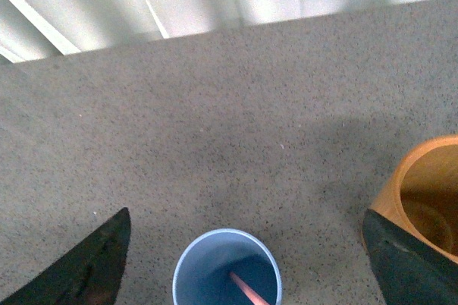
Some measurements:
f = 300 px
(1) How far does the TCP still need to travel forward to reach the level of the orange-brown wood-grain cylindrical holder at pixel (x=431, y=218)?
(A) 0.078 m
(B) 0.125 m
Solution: (B) 0.125 m
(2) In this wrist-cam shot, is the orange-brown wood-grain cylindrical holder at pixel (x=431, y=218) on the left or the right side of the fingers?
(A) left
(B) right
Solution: (B) right
